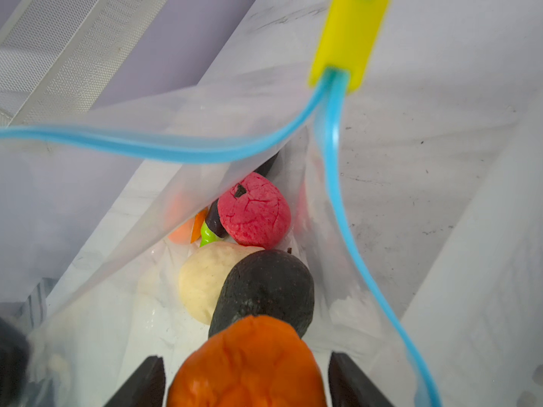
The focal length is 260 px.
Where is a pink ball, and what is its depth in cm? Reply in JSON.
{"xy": [253, 210], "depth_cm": 23.0}
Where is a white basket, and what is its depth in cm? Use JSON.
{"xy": [33, 67], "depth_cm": 35.8}
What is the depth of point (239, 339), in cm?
8.4
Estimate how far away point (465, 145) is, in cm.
20.4
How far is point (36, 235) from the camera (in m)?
0.484
